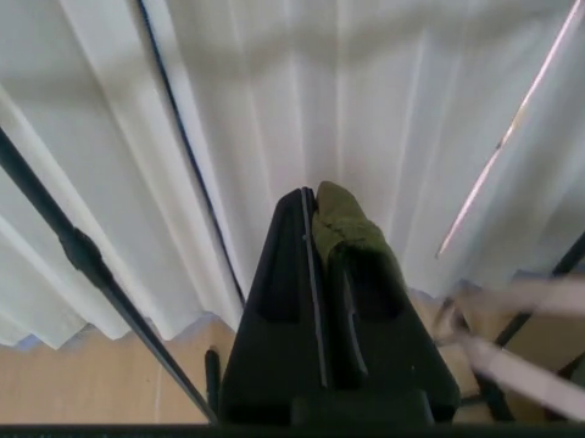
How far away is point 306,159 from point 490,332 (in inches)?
34.27

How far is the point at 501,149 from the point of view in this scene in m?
0.791

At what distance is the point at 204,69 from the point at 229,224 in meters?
0.348

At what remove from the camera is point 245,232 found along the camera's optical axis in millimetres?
916

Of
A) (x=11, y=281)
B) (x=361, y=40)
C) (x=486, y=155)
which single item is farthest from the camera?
(x=11, y=281)

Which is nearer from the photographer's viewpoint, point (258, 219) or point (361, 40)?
point (361, 40)

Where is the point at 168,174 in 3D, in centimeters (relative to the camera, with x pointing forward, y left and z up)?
(75.3, 23.8, 8.6)

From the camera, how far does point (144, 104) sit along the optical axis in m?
0.623

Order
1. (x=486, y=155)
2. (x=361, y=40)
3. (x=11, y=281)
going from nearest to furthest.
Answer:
(x=361, y=40) → (x=486, y=155) → (x=11, y=281)

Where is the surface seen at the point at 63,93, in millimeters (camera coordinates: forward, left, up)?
(609, 361, 200)

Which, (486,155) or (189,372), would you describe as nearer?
(486,155)

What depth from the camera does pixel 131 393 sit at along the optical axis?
115.5 cm

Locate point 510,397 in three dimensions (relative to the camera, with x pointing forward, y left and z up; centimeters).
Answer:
(108.7, -60.3, -49.5)

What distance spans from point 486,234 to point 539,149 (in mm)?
288

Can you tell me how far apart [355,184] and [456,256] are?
410 millimetres

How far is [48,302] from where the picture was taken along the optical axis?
1.116m

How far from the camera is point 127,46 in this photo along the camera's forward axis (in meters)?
0.542

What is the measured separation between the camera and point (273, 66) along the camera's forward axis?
61.3 centimetres

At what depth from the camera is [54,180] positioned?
0.715 m

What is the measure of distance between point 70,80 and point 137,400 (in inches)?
36.75

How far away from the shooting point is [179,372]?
791mm

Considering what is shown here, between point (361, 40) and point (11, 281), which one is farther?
point (11, 281)

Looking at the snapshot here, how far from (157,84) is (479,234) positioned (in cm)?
84.9
